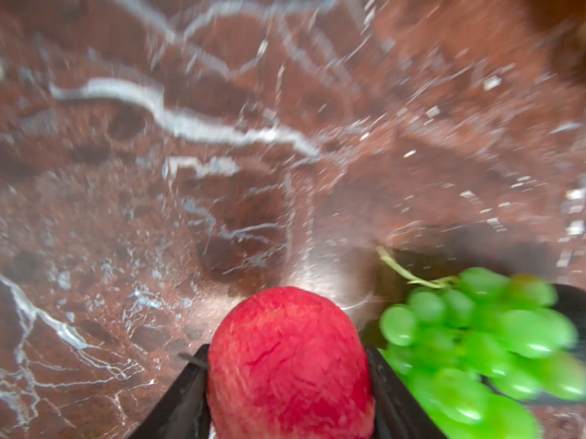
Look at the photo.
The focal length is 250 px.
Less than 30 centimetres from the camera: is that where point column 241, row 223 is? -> yes
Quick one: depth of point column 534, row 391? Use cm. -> 11.9 centimetres
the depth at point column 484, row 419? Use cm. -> 10.2 centimetres
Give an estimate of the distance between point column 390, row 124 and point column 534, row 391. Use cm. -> 14.2 centimetres
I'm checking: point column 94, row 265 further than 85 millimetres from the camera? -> yes
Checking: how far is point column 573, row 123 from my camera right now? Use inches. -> 6.6 inches
